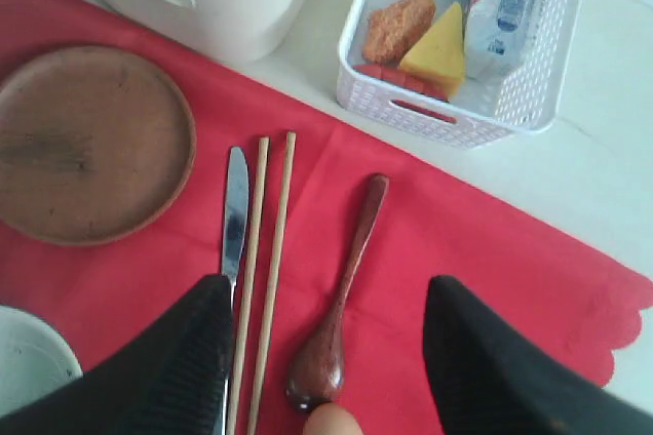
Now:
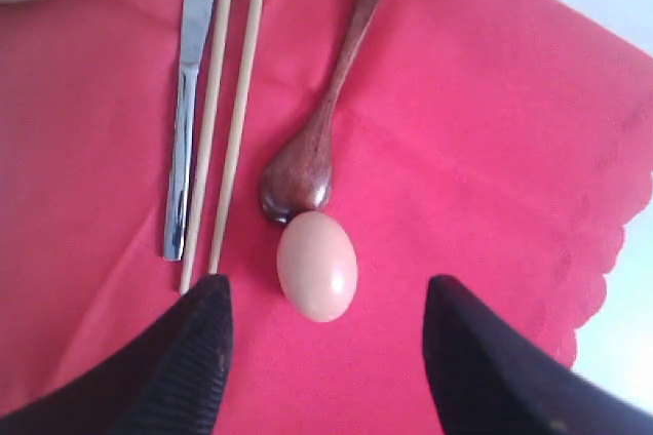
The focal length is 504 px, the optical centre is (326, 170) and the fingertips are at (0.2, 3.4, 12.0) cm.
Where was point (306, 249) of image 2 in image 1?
out of view
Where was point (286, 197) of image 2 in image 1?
[307, 390]
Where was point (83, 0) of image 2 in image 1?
[149, 233]
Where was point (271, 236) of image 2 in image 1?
[296, 424]
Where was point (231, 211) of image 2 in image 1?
[262, 403]
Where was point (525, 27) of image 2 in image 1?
[494, 233]
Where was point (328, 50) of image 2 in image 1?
[336, 261]
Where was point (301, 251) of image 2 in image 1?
out of view
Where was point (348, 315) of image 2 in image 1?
out of view
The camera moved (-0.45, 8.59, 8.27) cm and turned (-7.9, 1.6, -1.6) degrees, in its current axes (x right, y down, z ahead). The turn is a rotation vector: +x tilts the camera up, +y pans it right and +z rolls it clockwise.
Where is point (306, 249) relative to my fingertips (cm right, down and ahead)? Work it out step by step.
Same point in image 1: out of view, so can't triangulate
Depth by eye ≈ 25.5 cm
Right of the camera = (x − centre x) × depth ÷ focal length = (306 − 326) × 25.5 ÷ 504 = -1.0 cm
Down from the camera = (y − centre y) × depth ÷ focal length = (249 − 170) × 25.5 ÷ 504 = 4.0 cm
Offset = (right, down, depth) − fingertips = (-1.0, 4.0, 25.5) − (0.2, 3.4, 12.0) = (-1.2, 0.6, 13.5) cm
Between the fingers? no
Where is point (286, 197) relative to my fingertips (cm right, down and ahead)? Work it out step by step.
Same point in image 1: (307, 390)
Lens distortion: small
Without the rotation = (307, 390) rotated by (7.9, -1.6, 1.6) degrees = (289, 311)
Parallax in y = 311 − 197 = 114 px
Pixels from centre = 311 − 170 = 141 px
Depth = (focal length × move down − pixels from centre × move ahead) ÷ parallax = (504 × 8.59 − 141 × 8.27) ÷ 114 = (4329.36 − 1166.07) ÷ 114 = 3163.29 ÷ 114 = 27.7 cm
Right of the camera = (x − centre x) × depth ÷ focal length = (286 − 326) × 27.7 ÷ 504 = -2.2 cm
Down from the camera = (y − centre y) × depth ÷ focal length = (197 − 170) × 27.7 ÷ 504 = 1.5 cm
Offset = (right, down, depth) − fingertips = (-2.2, 1.5, 27.7) − (0.2, 3.4, 12.0) = (-2.4, -1.9, 15.7) cm
Between the fingers? no
